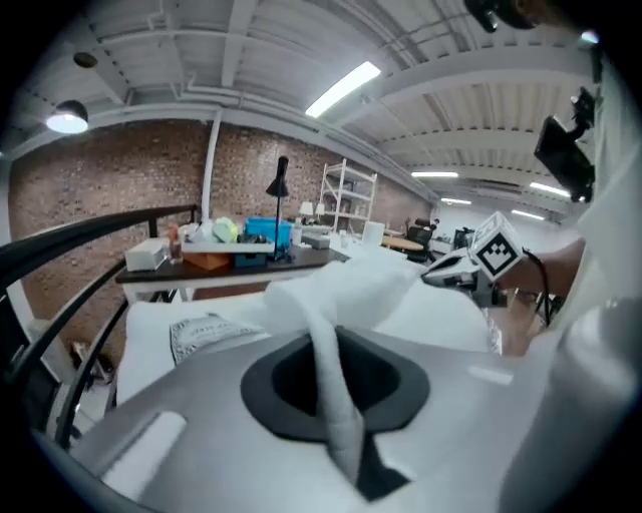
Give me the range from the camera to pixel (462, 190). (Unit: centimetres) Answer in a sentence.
The range from the camera to pixel (462, 190) is 386.4 centimetres.
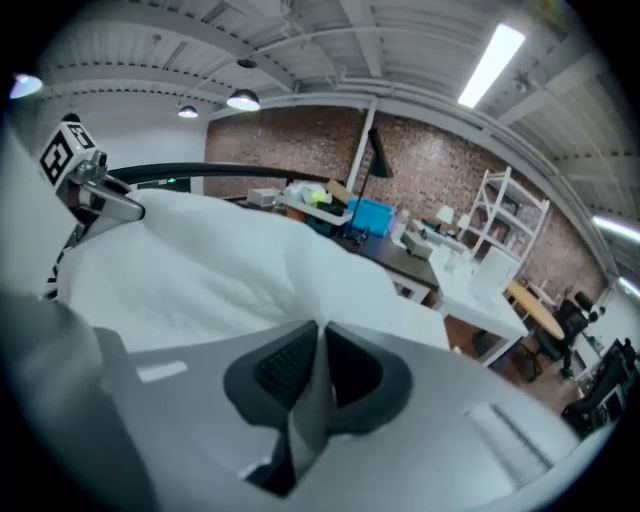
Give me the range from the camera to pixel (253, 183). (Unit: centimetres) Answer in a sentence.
The range from the camera to pixel (253, 183) is 374.5 centimetres.
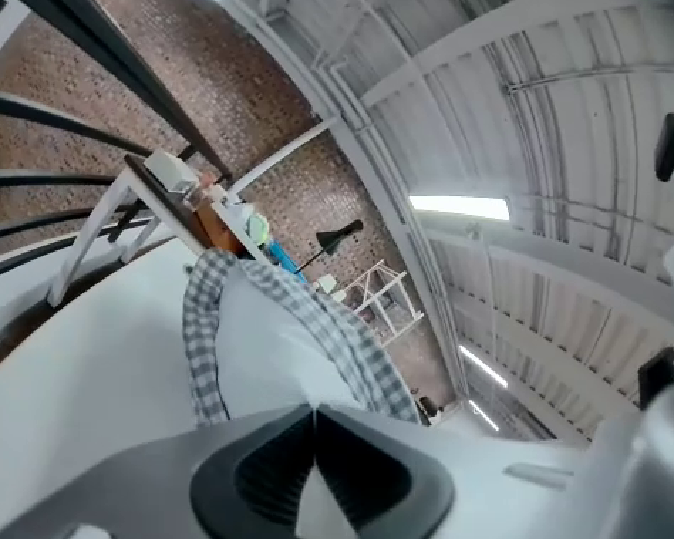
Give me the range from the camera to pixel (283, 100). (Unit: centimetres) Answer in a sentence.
The range from the camera to pixel (283, 100) is 246.6 centimetres.
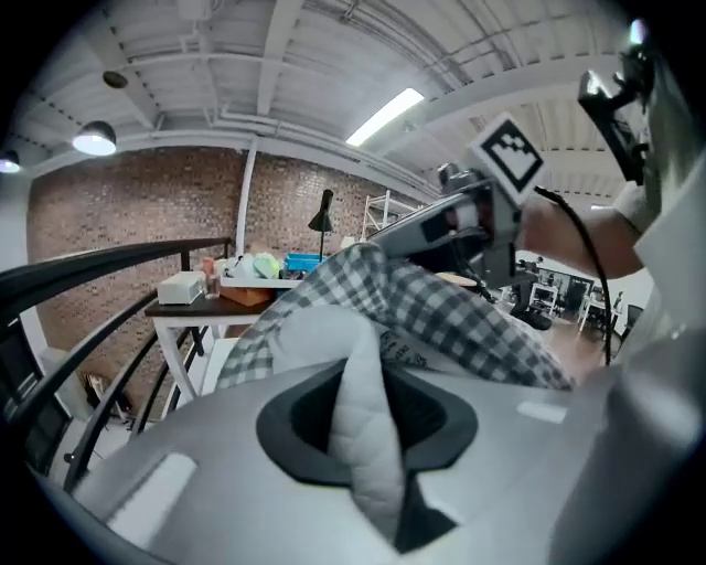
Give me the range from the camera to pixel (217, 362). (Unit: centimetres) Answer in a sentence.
The range from the camera to pixel (217, 362) is 26.8 centimetres.
